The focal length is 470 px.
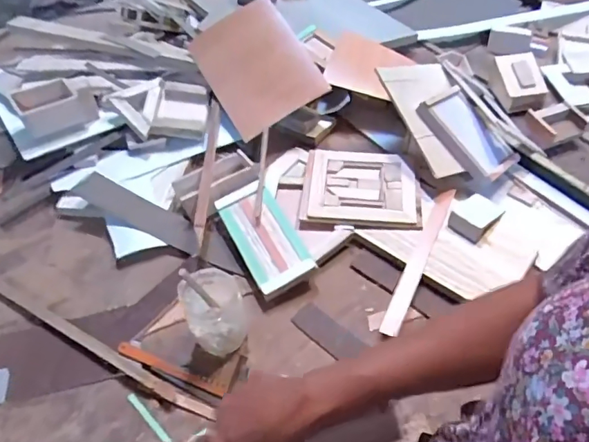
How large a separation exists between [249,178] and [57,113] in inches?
12.71

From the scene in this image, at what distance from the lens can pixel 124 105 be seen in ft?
2.58

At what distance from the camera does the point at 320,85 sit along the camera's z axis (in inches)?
31.28

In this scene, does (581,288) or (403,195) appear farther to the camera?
(403,195)

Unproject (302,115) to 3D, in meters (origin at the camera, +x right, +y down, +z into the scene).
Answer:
(0.016, -0.182, 0.806)

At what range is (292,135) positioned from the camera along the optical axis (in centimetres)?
82.3

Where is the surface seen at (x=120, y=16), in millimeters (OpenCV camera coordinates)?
(-335, -402, 963)

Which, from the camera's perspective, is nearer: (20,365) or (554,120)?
(20,365)

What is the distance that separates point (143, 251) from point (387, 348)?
0.42 metres

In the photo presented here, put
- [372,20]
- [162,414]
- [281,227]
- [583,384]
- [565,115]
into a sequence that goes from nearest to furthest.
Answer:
[583,384], [162,414], [281,227], [565,115], [372,20]

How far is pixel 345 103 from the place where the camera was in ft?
2.67

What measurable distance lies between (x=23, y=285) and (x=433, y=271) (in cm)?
53.2

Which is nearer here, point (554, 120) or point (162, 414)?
point (162, 414)

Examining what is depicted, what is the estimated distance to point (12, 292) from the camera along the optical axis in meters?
0.66

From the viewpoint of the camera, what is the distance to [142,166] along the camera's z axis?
0.79m

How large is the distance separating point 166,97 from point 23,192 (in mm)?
255

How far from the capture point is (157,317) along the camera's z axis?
24.58 inches

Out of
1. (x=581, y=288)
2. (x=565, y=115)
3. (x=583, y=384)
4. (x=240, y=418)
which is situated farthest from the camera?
(x=565, y=115)

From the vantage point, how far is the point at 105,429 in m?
0.56

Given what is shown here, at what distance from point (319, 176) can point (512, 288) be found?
409mm

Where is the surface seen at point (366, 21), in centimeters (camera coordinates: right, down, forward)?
(16.4, -44.8, 102.8)

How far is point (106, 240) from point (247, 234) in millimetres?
197

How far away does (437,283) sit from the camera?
0.61 meters
